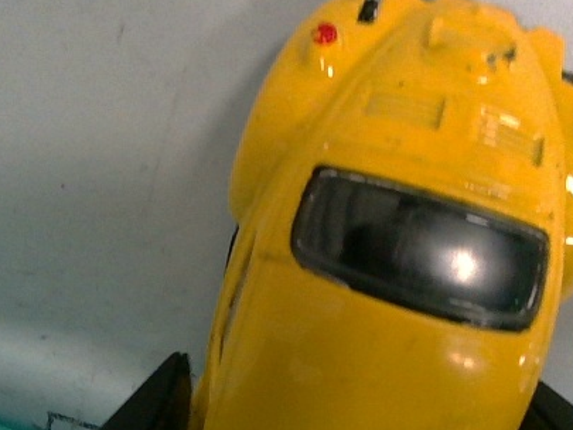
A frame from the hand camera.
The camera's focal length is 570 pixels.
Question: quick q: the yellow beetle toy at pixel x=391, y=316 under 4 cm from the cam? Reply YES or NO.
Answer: NO.

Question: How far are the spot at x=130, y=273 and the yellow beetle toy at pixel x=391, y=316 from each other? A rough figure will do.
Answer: Best guess: 6 cm.

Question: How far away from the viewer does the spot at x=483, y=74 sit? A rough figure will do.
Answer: The camera is 7 cm from the spot at x=483, y=74.

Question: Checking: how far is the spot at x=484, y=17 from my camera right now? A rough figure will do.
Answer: Somewhere near 7 cm.

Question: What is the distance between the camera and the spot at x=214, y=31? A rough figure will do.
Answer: About 8 cm from the camera.

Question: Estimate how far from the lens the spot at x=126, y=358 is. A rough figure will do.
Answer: I'd say 12 cm.

